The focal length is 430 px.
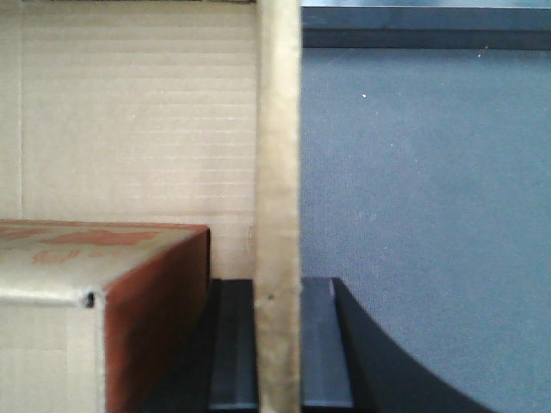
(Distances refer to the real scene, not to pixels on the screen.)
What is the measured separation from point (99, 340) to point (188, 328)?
6.7cm

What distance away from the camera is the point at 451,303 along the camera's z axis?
1.559ft

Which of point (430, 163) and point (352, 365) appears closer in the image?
point (352, 365)

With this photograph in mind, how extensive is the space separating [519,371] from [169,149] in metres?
0.43

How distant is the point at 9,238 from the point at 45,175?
0.12 m

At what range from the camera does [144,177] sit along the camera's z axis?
0.844 ft

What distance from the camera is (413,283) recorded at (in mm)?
487

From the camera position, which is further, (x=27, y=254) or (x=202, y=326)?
(x=27, y=254)

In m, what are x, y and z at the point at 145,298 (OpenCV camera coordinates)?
(-0.039, 0.031, 0.124)

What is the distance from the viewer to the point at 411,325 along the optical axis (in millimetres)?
471

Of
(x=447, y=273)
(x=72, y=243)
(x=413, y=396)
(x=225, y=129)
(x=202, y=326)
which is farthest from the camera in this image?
(x=447, y=273)

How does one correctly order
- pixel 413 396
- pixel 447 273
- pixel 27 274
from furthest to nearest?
pixel 447 273 → pixel 27 274 → pixel 413 396

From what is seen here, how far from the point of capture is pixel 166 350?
0.15 meters

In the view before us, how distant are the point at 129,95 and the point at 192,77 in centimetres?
4.0

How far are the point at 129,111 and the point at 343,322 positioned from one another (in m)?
0.21

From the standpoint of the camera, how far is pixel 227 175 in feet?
0.84

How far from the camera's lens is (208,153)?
257 millimetres

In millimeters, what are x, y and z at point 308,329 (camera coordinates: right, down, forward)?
(6, 28, 87)

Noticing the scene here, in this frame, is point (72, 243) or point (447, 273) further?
point (447, 273)

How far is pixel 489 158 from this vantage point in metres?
0.55

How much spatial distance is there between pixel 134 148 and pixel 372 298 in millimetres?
332

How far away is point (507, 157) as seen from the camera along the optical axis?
553 mm

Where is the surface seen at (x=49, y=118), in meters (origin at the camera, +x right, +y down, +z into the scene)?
(-0.139, -0.046, 0.260)
